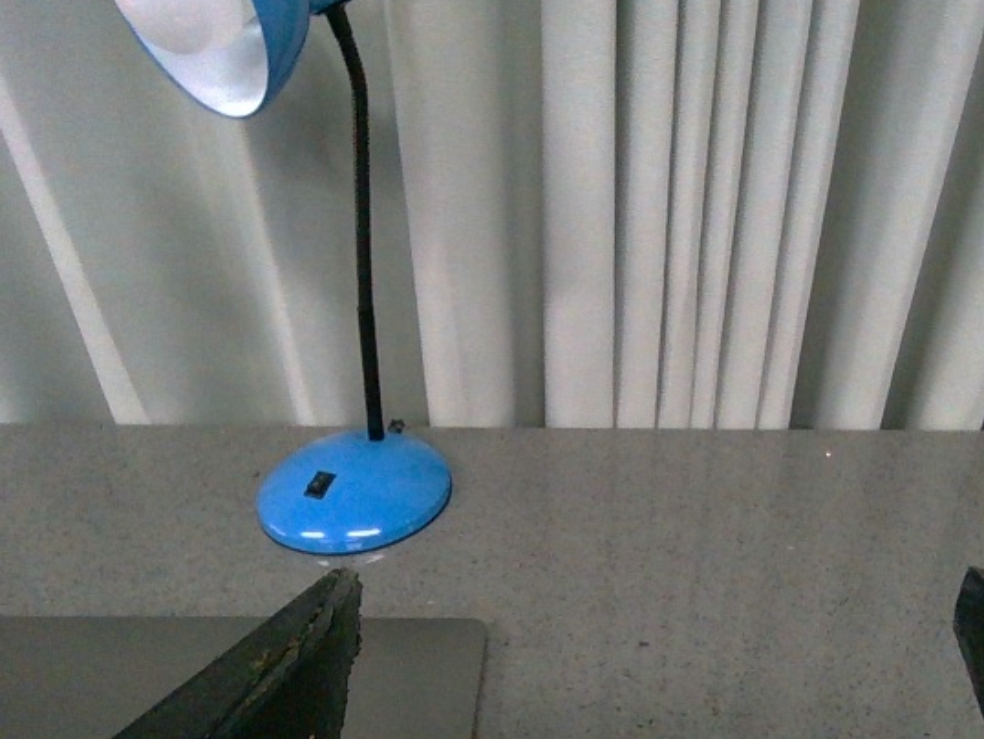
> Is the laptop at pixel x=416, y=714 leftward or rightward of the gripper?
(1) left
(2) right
1
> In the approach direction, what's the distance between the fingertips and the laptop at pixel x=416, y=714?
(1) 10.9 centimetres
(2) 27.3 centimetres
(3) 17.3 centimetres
3
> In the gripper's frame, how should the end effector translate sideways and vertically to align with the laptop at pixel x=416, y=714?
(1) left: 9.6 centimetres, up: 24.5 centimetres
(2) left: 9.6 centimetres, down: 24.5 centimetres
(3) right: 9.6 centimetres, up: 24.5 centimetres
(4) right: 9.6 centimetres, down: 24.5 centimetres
2
